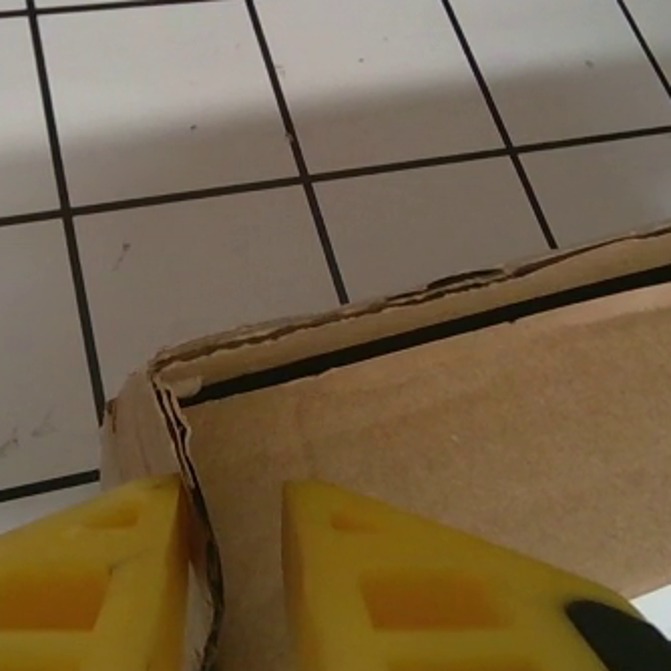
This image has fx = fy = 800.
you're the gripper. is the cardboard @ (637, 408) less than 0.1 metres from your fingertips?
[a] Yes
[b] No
[a]
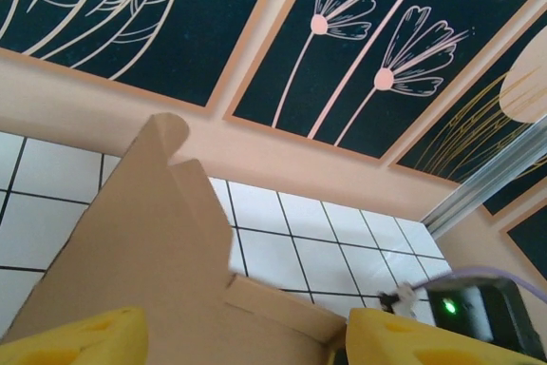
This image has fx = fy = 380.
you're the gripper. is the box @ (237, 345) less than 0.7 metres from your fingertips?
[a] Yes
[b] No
[a]
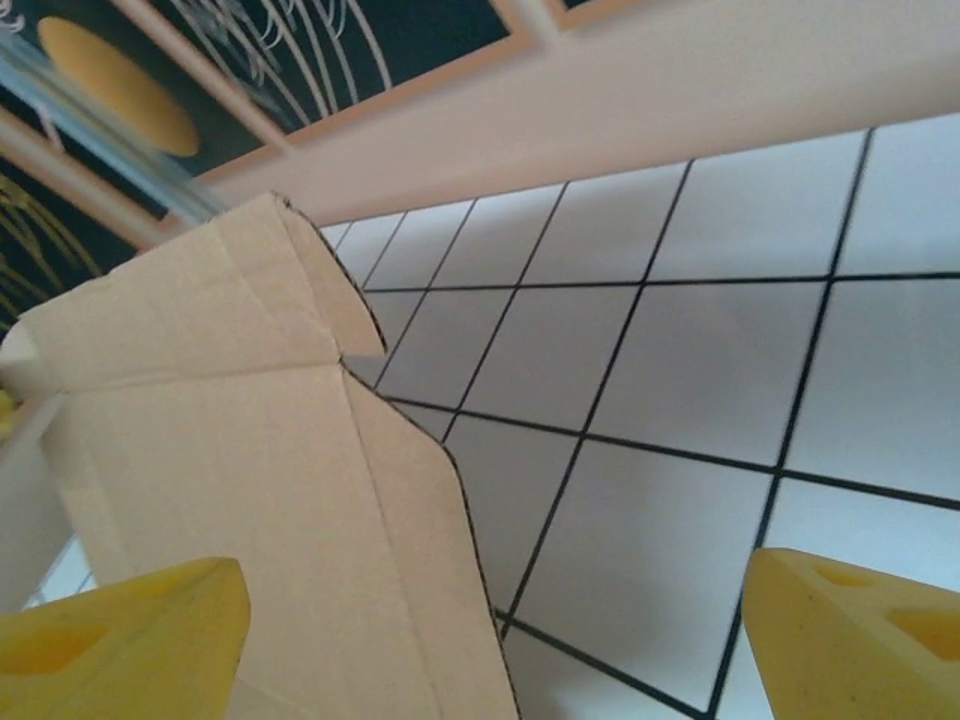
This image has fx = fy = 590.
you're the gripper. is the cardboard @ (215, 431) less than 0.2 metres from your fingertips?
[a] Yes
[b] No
[a]
